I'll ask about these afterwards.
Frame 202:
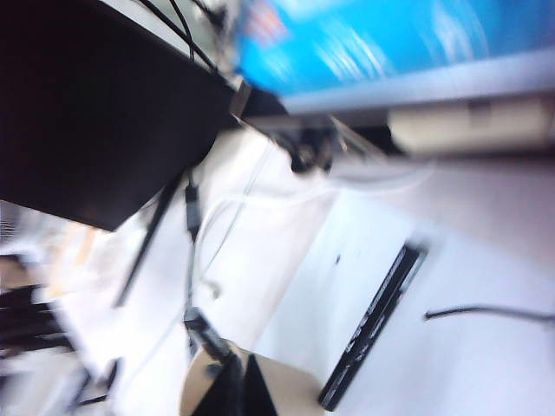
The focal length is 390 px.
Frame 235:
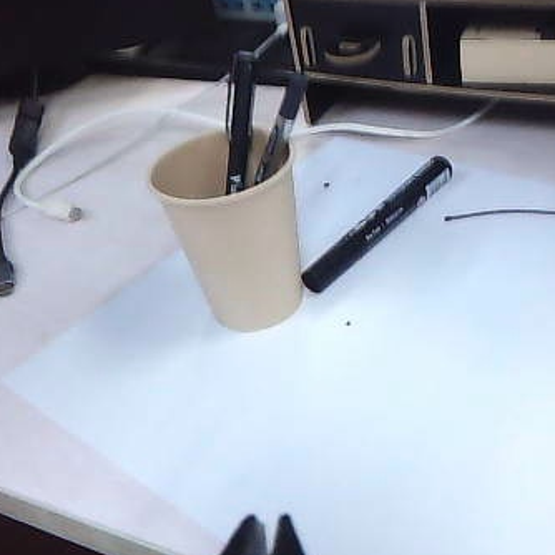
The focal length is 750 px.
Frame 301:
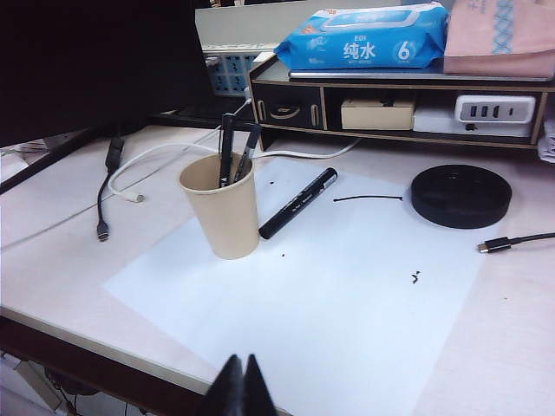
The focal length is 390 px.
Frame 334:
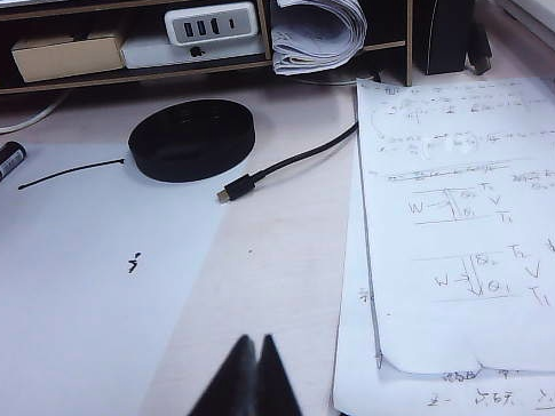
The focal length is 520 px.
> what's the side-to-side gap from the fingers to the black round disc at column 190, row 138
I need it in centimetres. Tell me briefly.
Close to 9.5 cm left.
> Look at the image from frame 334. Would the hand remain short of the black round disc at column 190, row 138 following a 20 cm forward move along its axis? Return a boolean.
True
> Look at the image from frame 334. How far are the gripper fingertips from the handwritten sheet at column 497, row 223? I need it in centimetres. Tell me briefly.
25.1 cm away.
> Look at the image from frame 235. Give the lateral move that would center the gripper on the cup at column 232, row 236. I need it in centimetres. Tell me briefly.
It comes to 5.1 cm left.
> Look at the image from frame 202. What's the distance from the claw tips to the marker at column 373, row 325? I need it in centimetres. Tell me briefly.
I'd put it at 21.7 cm.
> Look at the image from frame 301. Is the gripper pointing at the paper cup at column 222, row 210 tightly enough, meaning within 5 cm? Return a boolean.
False
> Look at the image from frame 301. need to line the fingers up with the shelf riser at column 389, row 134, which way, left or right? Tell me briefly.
Right.
